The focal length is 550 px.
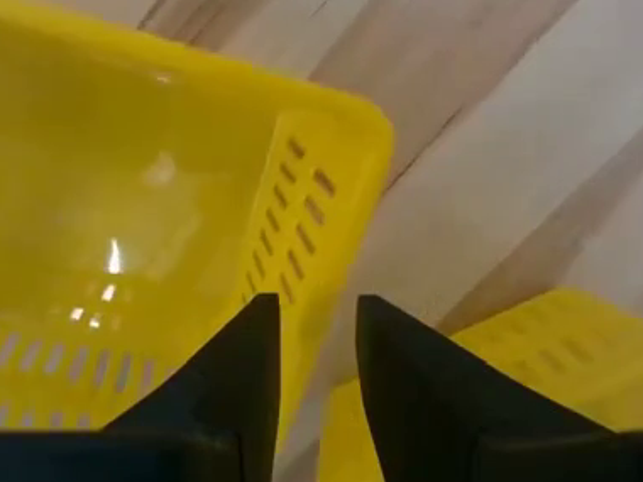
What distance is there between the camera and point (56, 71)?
0.15 meters

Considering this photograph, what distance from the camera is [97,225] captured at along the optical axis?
0.551 feet

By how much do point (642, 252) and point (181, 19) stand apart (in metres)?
0.17

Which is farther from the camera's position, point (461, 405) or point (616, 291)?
point (616, 291)

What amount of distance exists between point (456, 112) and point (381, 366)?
10.8 cm

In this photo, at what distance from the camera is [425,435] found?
7.1cm

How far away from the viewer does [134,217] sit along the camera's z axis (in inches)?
6.64

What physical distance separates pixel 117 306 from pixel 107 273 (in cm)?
1.3

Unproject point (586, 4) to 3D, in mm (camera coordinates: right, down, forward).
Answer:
(77, -69, 164)

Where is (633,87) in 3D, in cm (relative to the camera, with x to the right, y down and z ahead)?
(9.7, -4.8, 17.8)

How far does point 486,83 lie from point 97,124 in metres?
0.12

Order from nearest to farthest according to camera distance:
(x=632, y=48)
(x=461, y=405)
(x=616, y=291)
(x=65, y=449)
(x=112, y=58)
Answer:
(x=65, y=449) → (x=461, y=405) → (x=112, y=58) → (x=632, y=48) → (x=616, y=291)

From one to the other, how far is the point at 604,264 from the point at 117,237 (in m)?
0.17

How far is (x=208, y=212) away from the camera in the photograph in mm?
172

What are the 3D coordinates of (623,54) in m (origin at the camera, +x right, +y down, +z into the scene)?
(0.091, -0.057, 0.173)

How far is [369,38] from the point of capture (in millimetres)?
159

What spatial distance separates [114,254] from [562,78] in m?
0.15

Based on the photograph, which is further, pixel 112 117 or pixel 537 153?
pixel 537 153

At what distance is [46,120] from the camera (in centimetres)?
15.2

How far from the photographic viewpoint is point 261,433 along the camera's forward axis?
0.07m

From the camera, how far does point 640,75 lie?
176 mm

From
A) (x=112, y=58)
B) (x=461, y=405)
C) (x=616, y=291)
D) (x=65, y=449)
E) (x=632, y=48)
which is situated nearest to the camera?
(x=65, y=449)
